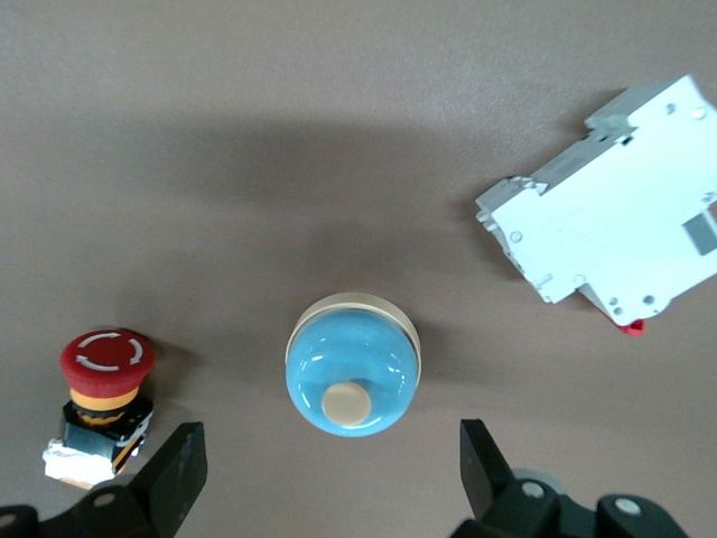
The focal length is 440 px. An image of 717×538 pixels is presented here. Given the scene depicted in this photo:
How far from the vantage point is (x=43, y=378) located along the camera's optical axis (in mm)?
231

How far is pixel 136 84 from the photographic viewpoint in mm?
181

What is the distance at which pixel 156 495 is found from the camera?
114 mm

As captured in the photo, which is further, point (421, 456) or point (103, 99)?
point (421, 456)

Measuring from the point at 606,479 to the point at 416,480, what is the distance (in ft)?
0.321

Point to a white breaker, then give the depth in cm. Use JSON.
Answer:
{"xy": [610, 241], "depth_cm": 15.2}

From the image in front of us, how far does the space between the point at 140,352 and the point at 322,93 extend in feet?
0.481

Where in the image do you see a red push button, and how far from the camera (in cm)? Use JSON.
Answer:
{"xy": [104, 387], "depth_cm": 18.9}

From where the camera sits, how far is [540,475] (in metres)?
0.223

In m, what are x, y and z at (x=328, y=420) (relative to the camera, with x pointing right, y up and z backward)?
(-0.013, -0.063, -0.181)

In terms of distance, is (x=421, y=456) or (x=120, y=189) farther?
(x=421, y=456)

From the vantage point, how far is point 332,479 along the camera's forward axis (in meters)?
0.236

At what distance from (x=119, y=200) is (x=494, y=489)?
0.191m

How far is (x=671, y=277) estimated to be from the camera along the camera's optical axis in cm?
15.4

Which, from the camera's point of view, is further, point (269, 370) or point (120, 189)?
point (269, 370)

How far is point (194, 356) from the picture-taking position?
8.65 inches

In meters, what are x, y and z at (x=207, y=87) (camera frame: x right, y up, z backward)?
(-0.064, 0.076, -0.180)

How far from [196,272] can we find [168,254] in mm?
15

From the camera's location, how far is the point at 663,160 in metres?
0.143
